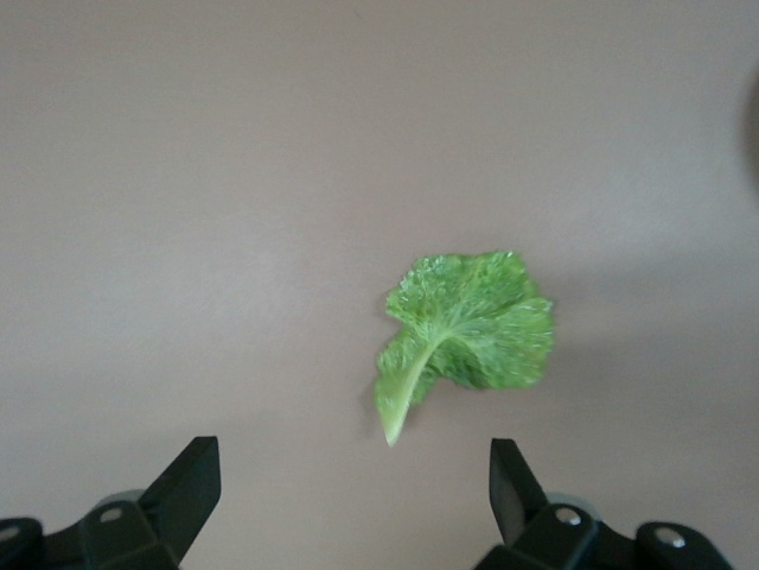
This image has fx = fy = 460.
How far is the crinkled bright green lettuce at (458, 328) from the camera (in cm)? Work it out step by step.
Actual size ~ 14.1 cm
Endpoints: (377, 364), (539, 293)
Apparent size = sqrt((539 - 377)**2 + (364 - 293)**2) = 177 px
Depth = focal length * actual size / apparent size = 460 * 14.1 / 177 = 36.6 cm
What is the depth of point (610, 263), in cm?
37.3
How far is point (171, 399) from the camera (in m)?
0.381
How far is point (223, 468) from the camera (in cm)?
38.1
